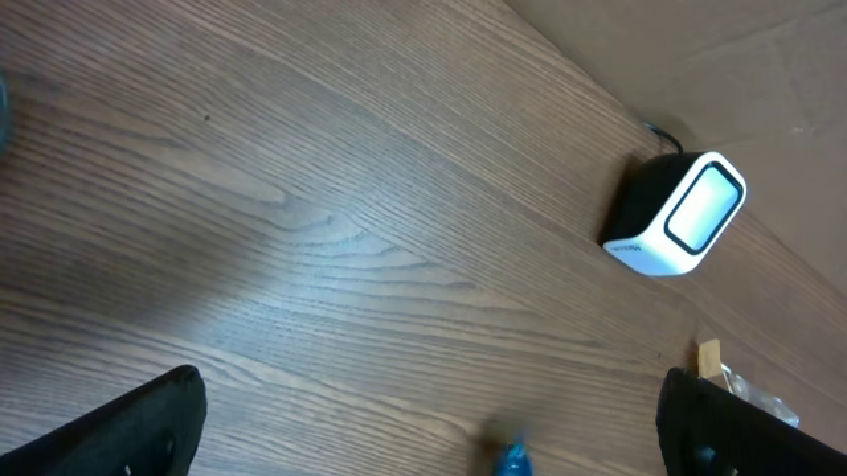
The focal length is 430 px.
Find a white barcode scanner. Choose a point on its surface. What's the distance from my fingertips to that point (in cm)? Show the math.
Where the fingertips would meet: pixel (421, 391), depth: about 9.5 cm
White barcode scanner: pixel (683, 197), depth: about 41.3 cm
Ahead = object depth - fingertip depth = 41.3 - 9.5 = 31.8 cm
Right of the fingertips: about 25.1 cm
Down from the fingertips: about -7.4 cm
Straight-line distance = sqrt(ahead^2 + right^2 + down^2) = sqrt(31.8^2 + 25.1^2 + (-7.4)^2) = 41.2 cm
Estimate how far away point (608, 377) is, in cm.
48.4
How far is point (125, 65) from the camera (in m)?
0.275
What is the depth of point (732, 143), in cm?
48.0
